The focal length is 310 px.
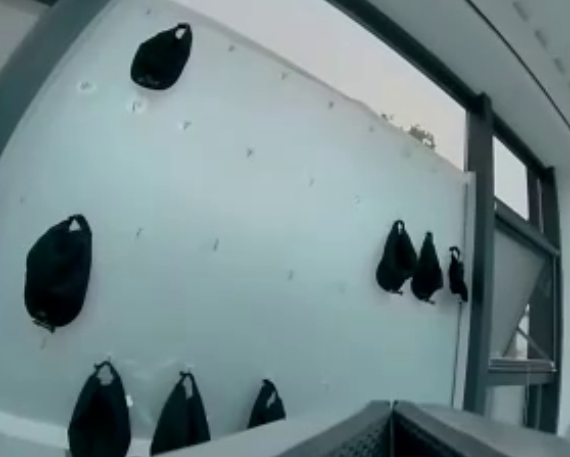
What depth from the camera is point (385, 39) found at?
1326 mm

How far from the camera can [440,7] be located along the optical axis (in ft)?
3.742

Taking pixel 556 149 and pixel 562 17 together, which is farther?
pixel 556 149

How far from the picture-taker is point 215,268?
83.5 cm

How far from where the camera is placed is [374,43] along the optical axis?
4.310 ft

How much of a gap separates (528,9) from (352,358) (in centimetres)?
194.4

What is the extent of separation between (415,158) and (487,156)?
479mm

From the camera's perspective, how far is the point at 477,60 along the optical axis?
1.299 meters

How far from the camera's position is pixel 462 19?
1.146 meters

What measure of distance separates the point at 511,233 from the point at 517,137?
0.769 meters

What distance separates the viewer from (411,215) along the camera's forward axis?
3.726 feet

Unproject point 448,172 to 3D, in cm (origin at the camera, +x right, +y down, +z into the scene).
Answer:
(74.2, -27.6, 128.6)

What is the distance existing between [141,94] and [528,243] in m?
1.962

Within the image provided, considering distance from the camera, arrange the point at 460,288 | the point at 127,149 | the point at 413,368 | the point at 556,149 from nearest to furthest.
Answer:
the point at 127,149, the point at 413,368, the point at 460,288, the point at 556,149

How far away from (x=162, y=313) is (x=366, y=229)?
0.675 meters

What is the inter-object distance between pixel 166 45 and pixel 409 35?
1.140 metres

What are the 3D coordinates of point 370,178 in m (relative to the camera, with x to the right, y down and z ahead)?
(0.305, -0.187, 1.095)

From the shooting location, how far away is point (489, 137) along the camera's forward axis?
4.454 feet

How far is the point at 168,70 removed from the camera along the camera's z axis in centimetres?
87.0

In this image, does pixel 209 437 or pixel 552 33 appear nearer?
pixel 209 437

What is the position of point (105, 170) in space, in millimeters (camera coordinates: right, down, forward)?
(-459, -146, 784)

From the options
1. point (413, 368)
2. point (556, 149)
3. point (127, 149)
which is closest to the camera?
point (127, 149)

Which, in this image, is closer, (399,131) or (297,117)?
(297,117)
